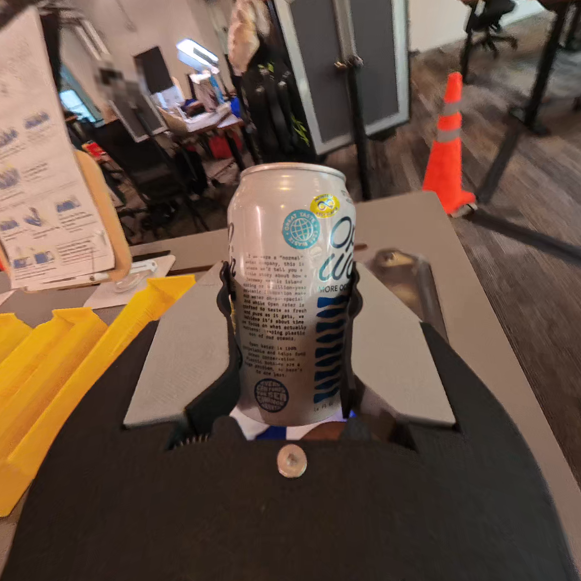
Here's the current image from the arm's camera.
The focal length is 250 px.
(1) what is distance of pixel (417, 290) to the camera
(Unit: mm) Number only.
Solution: 381
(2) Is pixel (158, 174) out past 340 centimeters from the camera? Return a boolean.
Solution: False
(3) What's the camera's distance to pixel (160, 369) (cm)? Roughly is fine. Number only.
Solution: 7
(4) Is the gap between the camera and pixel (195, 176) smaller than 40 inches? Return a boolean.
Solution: False
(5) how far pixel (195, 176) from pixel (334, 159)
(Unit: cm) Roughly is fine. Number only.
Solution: 146
